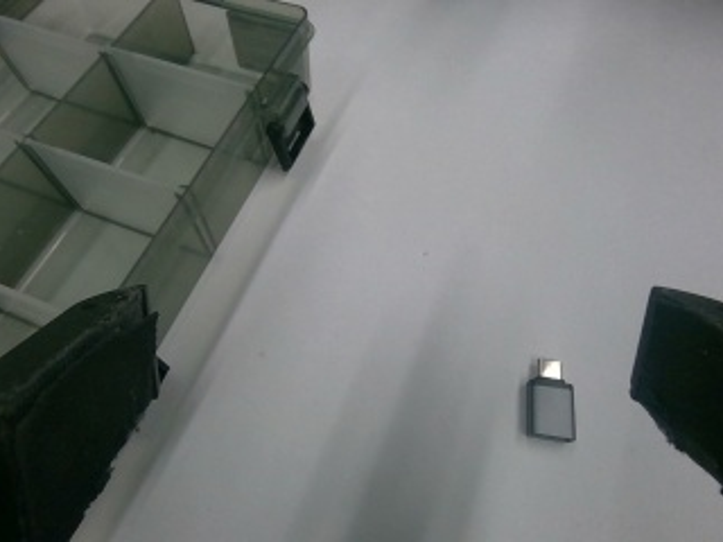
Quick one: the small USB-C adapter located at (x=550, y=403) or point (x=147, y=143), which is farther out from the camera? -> point (x=147, y=143)
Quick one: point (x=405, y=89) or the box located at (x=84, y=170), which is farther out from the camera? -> point (x=405, y=89)
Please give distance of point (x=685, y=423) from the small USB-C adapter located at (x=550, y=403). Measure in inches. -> about 3.5 in
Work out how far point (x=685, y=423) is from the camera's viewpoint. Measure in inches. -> about 3.1 in
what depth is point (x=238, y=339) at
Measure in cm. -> about 17.8 cm
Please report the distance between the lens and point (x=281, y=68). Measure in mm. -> about 188 mm
